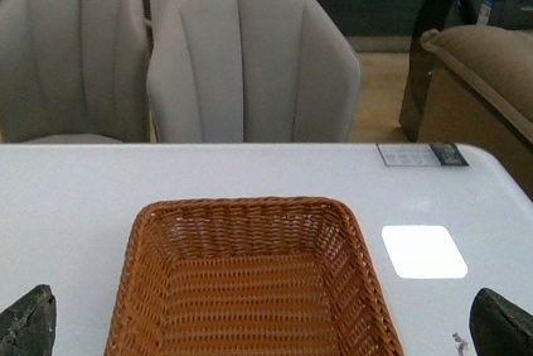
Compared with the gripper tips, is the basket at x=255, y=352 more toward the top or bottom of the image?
Bottom

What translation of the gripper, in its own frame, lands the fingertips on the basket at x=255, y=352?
2.3 cm to the right, 30.3 cm down, 25.8 cm forward

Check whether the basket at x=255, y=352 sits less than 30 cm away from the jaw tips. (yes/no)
No

